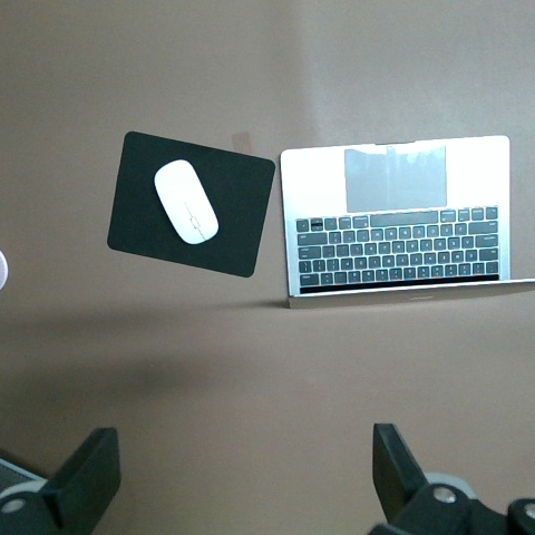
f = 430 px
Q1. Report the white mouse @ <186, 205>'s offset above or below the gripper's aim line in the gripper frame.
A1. up 114 mm

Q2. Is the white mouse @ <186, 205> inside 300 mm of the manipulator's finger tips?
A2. no

